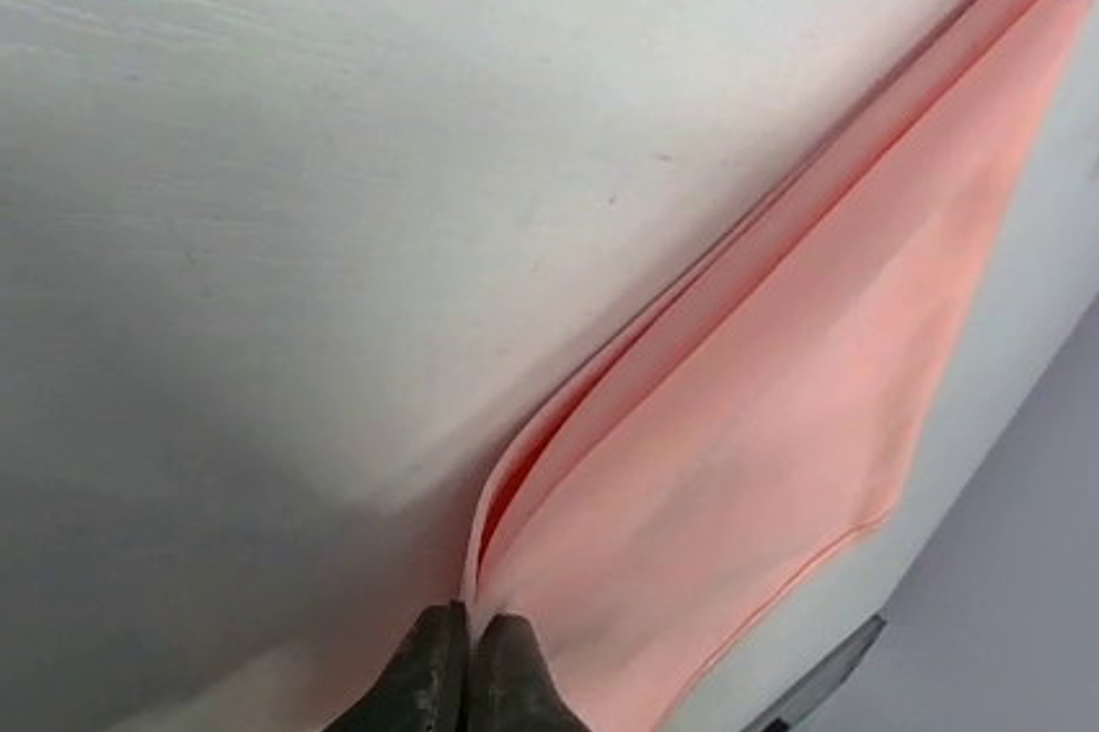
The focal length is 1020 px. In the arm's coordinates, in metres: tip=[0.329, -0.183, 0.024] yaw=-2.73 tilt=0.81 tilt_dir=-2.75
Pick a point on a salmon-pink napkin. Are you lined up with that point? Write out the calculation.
Salmon-pink napkin: at (730, 443)
Going straight down, the gripper lands at: (409, 571)
Offset right in the image: about 0.082 m
Offset up in the image: about -0.032 m (as if seen from straight overhead; perspective puts the point's pixel above the landing spot)
Image right, in the arm's axes = (cos(yaw), sin(yaw)) = (cos(-2.73), sin(-2.73)) = (-0.916, -0.400)
Image up, in the arm's axes = (-sin(yaw), cos(yaw)) = (0.400, -0.916)
Move = offset right * image right + offset up * image up = 0.082 * (-0.916, -0.400) + (-0.032) * (0.400, -0.916) = (-0.088, -0.003) m
Target = tip + move = (0.329, -0.183) + (-0.088, -0.003) = (0.241, -0.186) m
Length of the move = sqrt((-0.088)^2 + (-0.003)^2) = 0.088 m
Lined up (within 0.02 m)? 0.088 >= 0.02, so no
